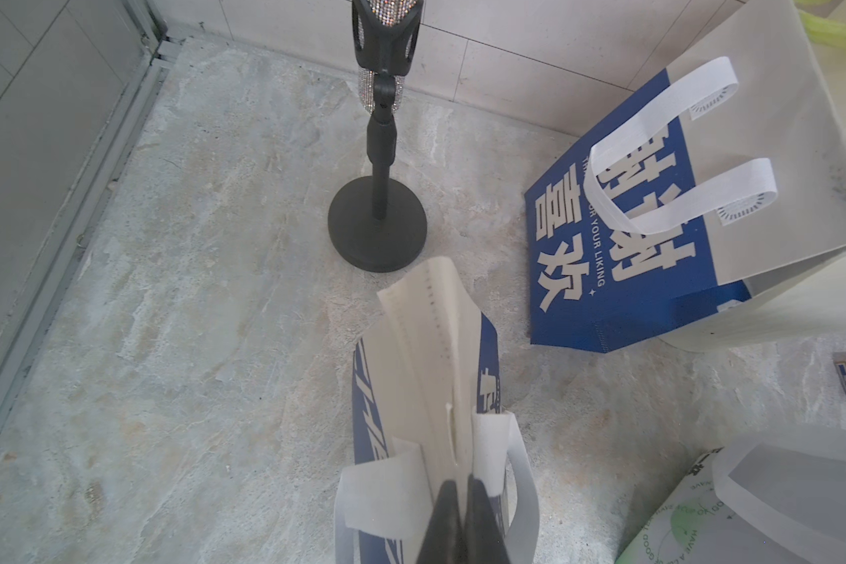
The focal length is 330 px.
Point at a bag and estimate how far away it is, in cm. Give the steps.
Location: (654, 244)
Opposite edges: (627, 99), (727, 308)
Span in pixels = sqrt((727 - 627)^2 + (308 - 99)^2) = 232 px
Physical span: about 20.0 cm
Distance from the camera = focal length * physical span / span in pixels = 330 * 20.0 / 232 = 28.4 cm
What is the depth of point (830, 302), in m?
0.282
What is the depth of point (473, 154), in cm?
46.2
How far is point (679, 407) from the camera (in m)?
0.423
